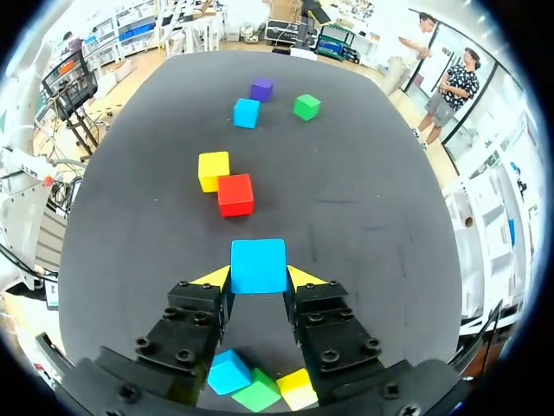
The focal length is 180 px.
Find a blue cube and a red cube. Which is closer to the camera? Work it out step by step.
Blue cube: pixel (258, 260), depth ≈ 9.8 cm
Red cube: pixel (235, 195), depth ≈ 16.0 cm
Compare the depths: 9.8 < 16.0
Closer: blue cube
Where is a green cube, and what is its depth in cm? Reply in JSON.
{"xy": [306, 106], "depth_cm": 24.8}
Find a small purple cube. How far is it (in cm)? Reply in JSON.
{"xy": [262, 87], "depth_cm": 25.5}
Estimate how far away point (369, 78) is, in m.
0.452
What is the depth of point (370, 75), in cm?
249.9
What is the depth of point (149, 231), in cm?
16.2
